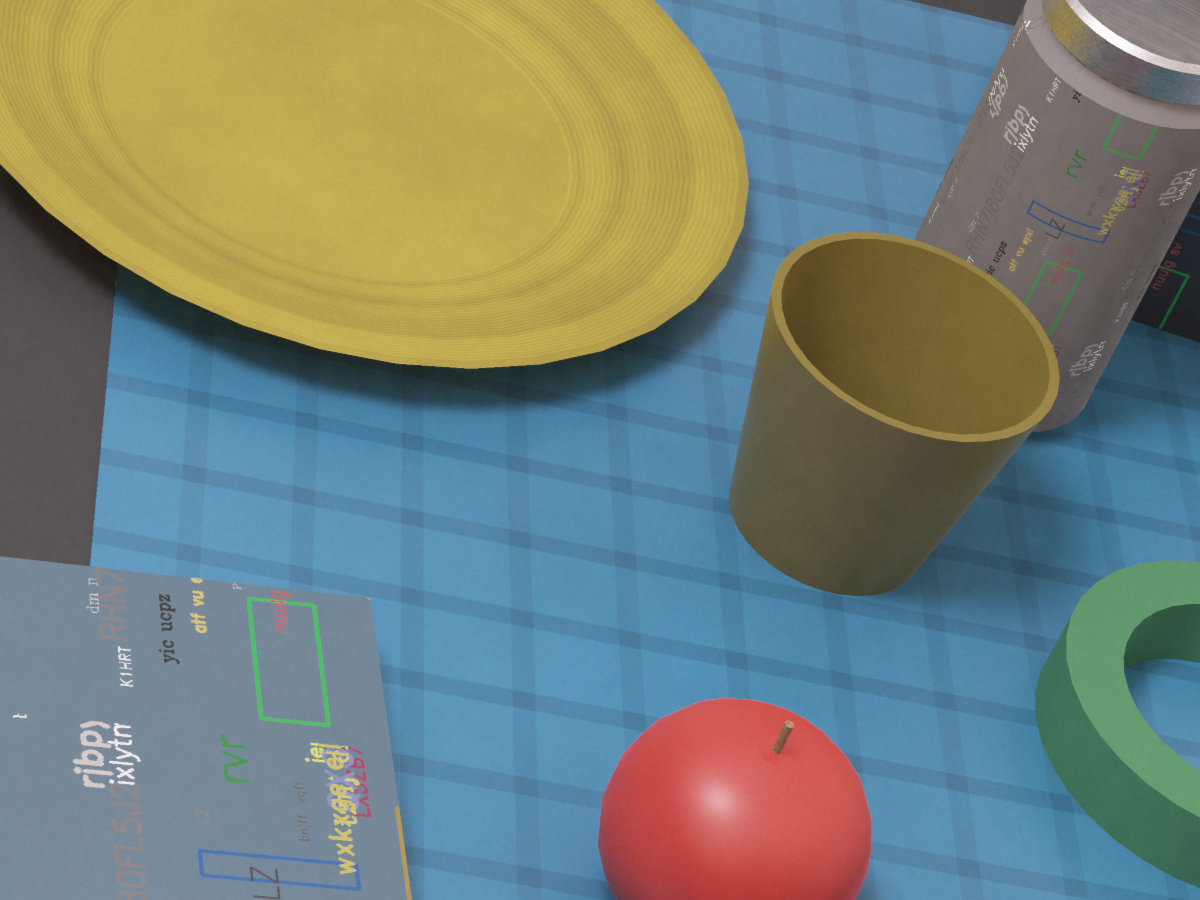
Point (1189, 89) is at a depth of 110.2 centimetres.
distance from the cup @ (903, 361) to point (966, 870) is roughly 16.8 centimetres
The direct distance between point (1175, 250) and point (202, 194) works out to 31.9 centimetres.
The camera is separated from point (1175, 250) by 123.7 centimetres.
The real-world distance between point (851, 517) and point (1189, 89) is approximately 15.9 centimetres.
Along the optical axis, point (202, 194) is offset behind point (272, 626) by 15.1 centimetres.
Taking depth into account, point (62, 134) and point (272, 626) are 21.2 centimetres apart.
